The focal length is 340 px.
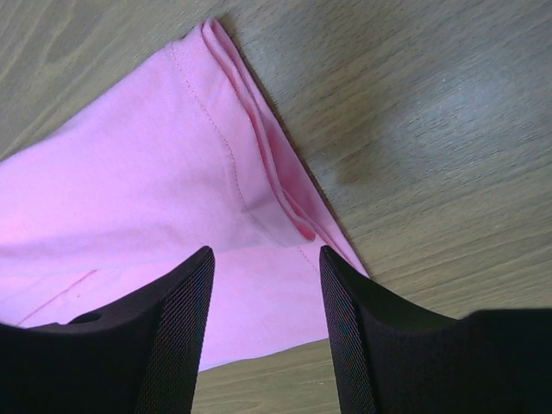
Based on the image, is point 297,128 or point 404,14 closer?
point 404,14

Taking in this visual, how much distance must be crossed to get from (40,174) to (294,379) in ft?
0.763

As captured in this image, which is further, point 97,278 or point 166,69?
point 97,278

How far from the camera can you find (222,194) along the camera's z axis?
184 mm

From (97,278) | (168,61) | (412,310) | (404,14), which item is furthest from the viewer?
(97,278)

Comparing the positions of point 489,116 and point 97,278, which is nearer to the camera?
point 489,116

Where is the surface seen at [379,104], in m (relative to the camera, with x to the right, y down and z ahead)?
(0.045, -0.047, 0.151)

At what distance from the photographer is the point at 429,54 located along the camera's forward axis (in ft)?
0.449

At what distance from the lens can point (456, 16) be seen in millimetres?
129

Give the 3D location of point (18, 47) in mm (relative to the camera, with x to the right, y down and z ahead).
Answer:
(-135, -84, 174)

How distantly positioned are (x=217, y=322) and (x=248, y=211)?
4.33 inches

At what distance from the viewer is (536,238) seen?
16.6 cm

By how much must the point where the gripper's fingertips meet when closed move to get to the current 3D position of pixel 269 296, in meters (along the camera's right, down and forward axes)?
(0.000, 0.038, 0.075)

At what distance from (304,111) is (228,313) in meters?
0.154

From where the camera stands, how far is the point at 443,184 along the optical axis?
0.163 m

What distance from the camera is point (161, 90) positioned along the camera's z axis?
0.164 meters

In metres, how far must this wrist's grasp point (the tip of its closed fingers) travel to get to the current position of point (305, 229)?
0.037

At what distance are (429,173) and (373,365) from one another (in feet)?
0.389

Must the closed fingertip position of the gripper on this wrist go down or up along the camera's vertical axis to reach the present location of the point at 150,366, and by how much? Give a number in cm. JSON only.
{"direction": "down", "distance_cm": 1.7}

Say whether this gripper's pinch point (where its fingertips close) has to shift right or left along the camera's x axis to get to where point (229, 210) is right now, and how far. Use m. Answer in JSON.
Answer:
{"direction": "left", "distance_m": 0.021}

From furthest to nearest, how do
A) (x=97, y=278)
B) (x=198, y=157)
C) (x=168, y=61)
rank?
(x=97, y=278)
(x=198, y=157)
(x=168, y=61)

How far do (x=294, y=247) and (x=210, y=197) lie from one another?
0.187ft

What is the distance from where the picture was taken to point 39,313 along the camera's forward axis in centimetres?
29.5

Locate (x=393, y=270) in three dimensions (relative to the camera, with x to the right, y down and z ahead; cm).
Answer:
(6.6, 3.5, 19.5)

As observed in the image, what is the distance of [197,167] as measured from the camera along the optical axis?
18.2 centimetres

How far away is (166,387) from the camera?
0.089 meters

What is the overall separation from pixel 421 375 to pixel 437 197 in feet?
0.433
